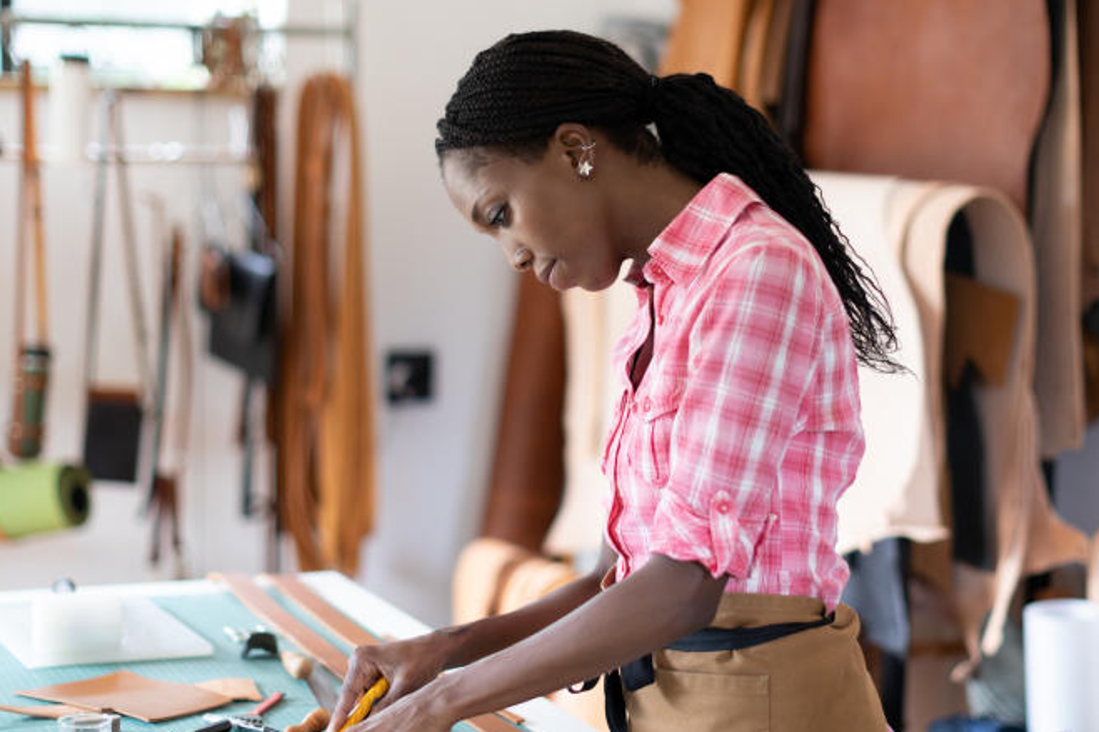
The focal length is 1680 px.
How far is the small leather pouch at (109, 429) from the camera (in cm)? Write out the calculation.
Edges: (117, 388), (109, 482)
Real size ≈ 20.2 cm
Size in the image = √((117 - 109)² + (482 - 388)²) = 94 px
Distance from the camera = focal length · real size / size in the image = 1680 · 20.2 / 94 = 361.0 cm
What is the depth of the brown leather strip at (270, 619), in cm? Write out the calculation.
Edges: (223, 573), (345, 674)
Real size ≈ 20.6 cm
Size in the image = √((345 - 223)² + (674 - 573)²) = 158 px
Distance from the camera = focal length · real size / size in the image = 1680 · 20.6 / 158 = 219.0 cm
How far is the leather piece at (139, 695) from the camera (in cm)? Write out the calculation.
Edges: (20, 695), (231, 699)
Real size ≈ 23.1 cm
Size in the image = √((231 - 20)² + (699 - 695)²) = 211 px
Distance from the camera = focal length · real size / size in the image = 1680 · 23.1 / 211 = 183.9 cm
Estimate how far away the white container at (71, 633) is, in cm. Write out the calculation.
Edges: (30, 628), (123, 628)
Real size ≈ 11.1 cm
Size in the image = 123 - 30 = 93 px
Distance from the camera = focal length · real size / size in the image = 1680 · 11.1 / 93 = 200.5 cm
